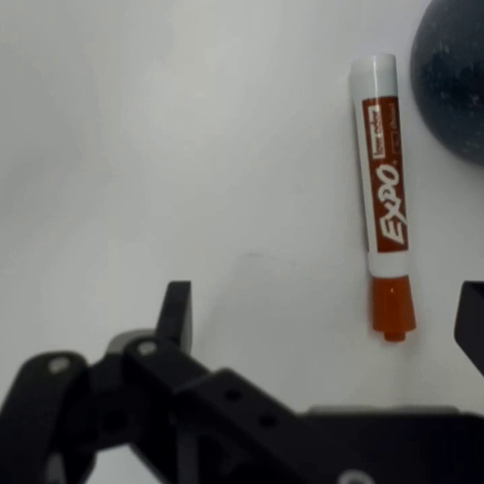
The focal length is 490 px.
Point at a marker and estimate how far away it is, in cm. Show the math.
Pixel: (374, 99)
Edges: (371, 56), (393, 340)
Span in pixels = √((393 - 371)² + (340 - 56)²) = 285 px
Real span ≈ 12.5 cm
Depth = focal length · real span / span in pixels = 490 · 12.5 / 285 = 21.5 cm
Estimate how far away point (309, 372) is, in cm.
23.0
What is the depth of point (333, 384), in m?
0.231
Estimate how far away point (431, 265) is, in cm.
22.7
